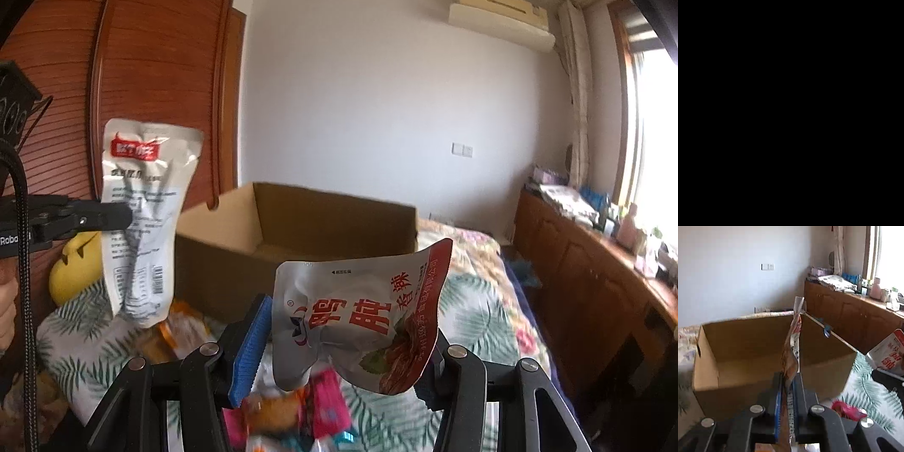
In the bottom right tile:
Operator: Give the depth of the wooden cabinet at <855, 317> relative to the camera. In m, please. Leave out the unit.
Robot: 1.57
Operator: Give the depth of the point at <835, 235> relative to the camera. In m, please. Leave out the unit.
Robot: 1.76
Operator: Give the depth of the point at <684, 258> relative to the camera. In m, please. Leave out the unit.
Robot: 1.40
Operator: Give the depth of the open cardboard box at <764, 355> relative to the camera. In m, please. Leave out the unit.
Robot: 0.48
